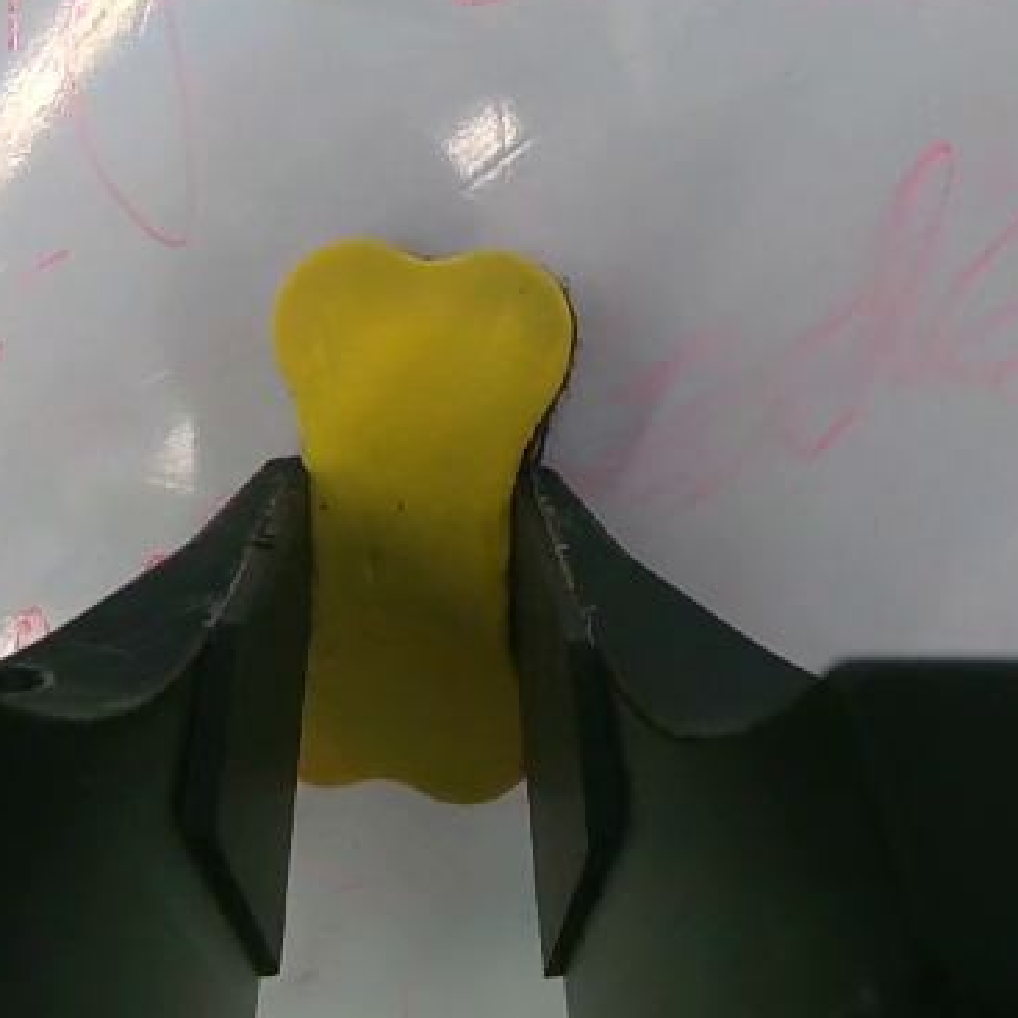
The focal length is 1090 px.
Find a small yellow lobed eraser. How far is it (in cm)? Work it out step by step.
Location: (425, 367)
Edges: (369, 777), (432, 262)
Size in pixels = sqrt((432 - 369)^2 + (777 - 262)^2) = 519 px
Physical size ≈ 6.5 cm
Distance from the camera = focal length * physical size / size in pixels = 1090 * 6.5 / 519 = 13.7 cm
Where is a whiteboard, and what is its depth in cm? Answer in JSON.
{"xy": [864, 34], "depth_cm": 14.8}
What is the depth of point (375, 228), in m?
0.157
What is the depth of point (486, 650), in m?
0.132
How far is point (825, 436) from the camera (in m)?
0.158
